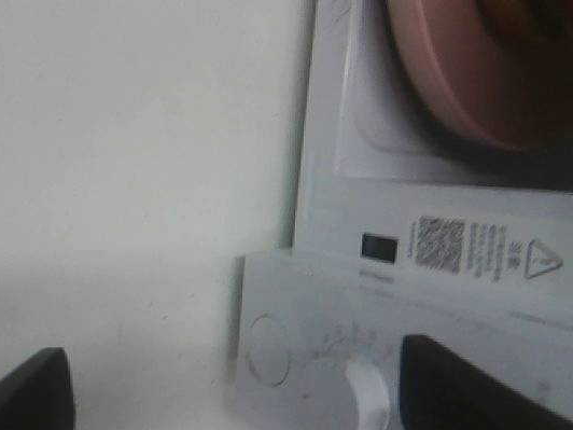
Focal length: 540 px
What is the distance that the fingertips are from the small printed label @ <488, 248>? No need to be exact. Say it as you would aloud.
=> Four inches
